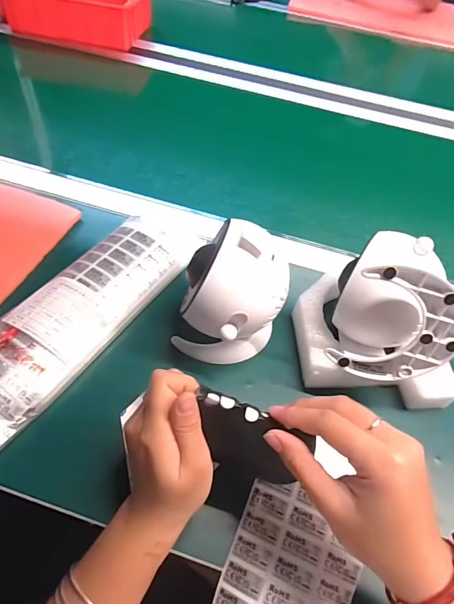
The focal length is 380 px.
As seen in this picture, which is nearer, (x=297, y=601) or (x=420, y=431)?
(x=297, y=601)

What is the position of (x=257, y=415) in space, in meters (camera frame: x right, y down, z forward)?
(0.021, 0.079, 0.263)

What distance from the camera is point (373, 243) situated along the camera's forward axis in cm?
36.3

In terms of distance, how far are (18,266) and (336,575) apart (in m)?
0.449

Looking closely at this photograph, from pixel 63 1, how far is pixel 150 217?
637 mm

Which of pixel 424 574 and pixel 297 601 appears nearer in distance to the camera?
pixel 424 574

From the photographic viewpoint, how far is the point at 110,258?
0.441 meters

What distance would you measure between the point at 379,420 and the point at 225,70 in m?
0.853

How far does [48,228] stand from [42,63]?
26.58 inches

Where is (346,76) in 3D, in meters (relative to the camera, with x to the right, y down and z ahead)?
(0.384, -0.726, 1.219)

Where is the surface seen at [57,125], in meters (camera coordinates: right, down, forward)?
(-0.483, -0.503, 1.082)

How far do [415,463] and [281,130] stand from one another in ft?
2.511

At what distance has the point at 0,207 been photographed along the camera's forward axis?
0.504m

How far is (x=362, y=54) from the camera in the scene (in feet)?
3.959

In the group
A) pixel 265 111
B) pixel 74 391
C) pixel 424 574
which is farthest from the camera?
pixel 265 111

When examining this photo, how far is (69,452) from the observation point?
367mm

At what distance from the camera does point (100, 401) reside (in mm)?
393

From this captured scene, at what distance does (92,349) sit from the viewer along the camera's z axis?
1.283 feet

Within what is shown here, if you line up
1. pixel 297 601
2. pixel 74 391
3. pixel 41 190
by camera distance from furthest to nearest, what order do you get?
1. pixel 41 190
2. pixel 74 391
3. pixel 297 601

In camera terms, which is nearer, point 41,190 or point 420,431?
point 420,431

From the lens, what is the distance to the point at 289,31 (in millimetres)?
1247

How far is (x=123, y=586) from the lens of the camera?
0.267 m

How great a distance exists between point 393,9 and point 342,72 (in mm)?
227
